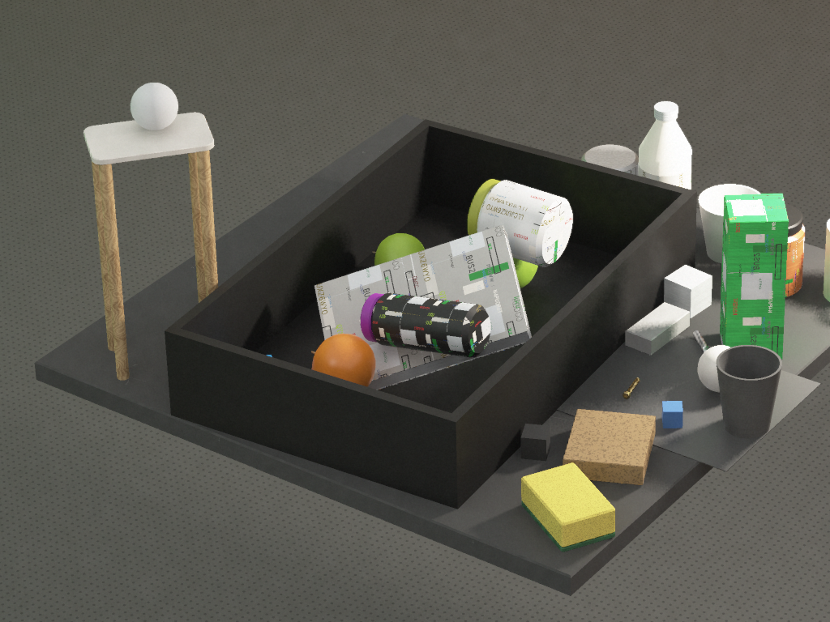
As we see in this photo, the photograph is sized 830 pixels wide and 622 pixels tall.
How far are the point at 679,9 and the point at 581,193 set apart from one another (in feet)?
8.591

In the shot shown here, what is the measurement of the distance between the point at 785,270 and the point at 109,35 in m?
3.030

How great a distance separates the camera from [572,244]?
13.596 feet

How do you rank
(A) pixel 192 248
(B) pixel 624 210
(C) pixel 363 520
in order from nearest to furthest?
1. (B) pixel 624 210
2. (C) pixel 363 520
3. (A) pixel 192 248

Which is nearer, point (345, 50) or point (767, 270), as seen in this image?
point (767, 270)

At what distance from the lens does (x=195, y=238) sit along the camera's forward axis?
3.906m

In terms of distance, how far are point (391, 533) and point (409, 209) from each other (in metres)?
1.016

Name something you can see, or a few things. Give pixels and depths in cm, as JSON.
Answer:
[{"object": "block", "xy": [672, 414], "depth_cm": 376.9}, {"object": "ball", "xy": [154, 106], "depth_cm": 375.5}]

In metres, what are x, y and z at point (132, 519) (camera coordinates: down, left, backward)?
(0.337, 0.456, -5.138)

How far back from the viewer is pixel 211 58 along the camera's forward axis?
6513 millimetres

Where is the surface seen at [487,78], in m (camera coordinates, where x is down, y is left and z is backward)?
(-0.467, -0.146, -6.409)

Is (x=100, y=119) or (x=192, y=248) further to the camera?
(x=100, y=119)

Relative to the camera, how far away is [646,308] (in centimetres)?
397.7

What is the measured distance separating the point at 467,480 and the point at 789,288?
0.591 metres

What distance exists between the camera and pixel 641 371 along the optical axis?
12.751 ft

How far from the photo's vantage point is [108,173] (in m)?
3.747

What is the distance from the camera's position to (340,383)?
12.012 ft

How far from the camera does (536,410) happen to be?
12.362ft
